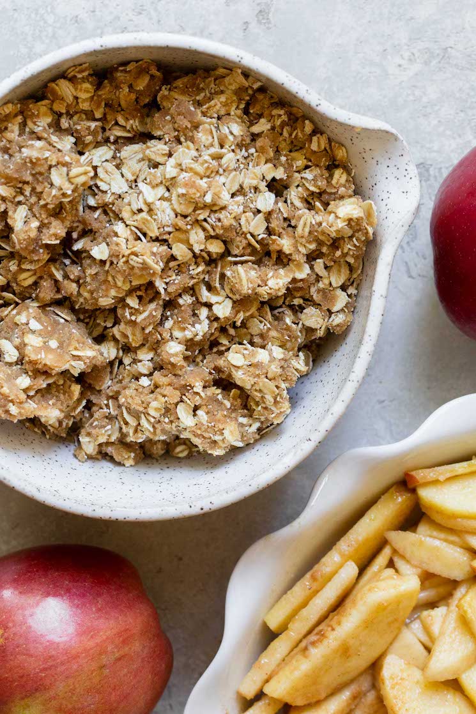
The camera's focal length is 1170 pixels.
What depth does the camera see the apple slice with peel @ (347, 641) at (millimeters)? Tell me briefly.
In this image, the depth of the apple slice with peel @ (347, 641) is roughly 429 millimeters.
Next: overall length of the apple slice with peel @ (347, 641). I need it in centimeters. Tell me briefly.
Judging from the image, the apple slice with peel @ (347, 641) is about 6.7 centimeters long.
